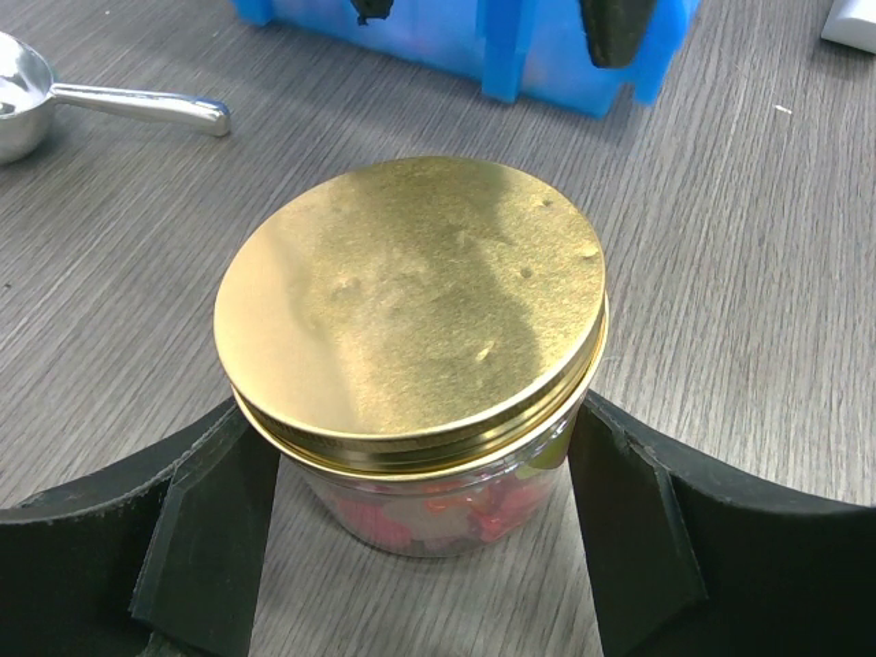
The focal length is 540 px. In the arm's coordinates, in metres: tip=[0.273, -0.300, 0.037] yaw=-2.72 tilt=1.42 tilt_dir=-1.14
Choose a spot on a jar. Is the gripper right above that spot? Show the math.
Jar: pixel (412, 318)
Where the gripper would land: (427, 397)
Gap right in the picture ≈ -0.001 m
Gap up in the picture ≈ -0.006 m, ignoring height (the point only appears above the landing spot because of the viewpoint)
Picture right, in the arm's axes = (cos(yaw), sin(yaw)) = (cos(-2.72), sin(-2.72)) = (-0.912, -0.409)
Picture up, in the arm's axes = (-sin(yaw), cos(yaw)) = (0.409, -0.912)
Move = gap right × picture right + gap up × picture up = -0.001 × (-0.912, -0.409) + (-0.006) × (0.409, -0.912) = (-0.002, 0.006) m
Goal = tip + move = (0.273, -0.300) + (-0.002, 0.006) = (0.271, -0.294) m
Length of the move = √((-0.002)² + 0.006²) = 0.006 m
Lined up (within 0.02 m)? 0.006 < 0.02, so yes
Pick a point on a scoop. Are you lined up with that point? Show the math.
Scoop: pixel (32, 92)
Where the gripper would land: (427, 397)
Gap right in the picture ≈ -0.161 m
Gap up in the picture ≈ 0.134 m
Picture right, in the arm's axes = (cos(yaw), sin(yaw)) = (cos(-2.72), sin(-2.72)) = (-0.912, -0.409)
Picture up, in the arm's axes = (-sin(yaw), cos(yaw)) = (0.409, -0.912)
Move = gap right × picture right + gap up × picture up = -0.161 × (-0.912, -0.409) + 0.134 × (0.409, -0.912) = (0.202, -0.056) m
Goal = tip + move = (0.273, -0.300) + (0.202, -0.056) = (0.475, -0.356) m
Length of the move = √(0.202² + (-0.056)²) = 0.210 m
Lined up (within 0.02 m)? 0.210 ≥ 0.02, so no
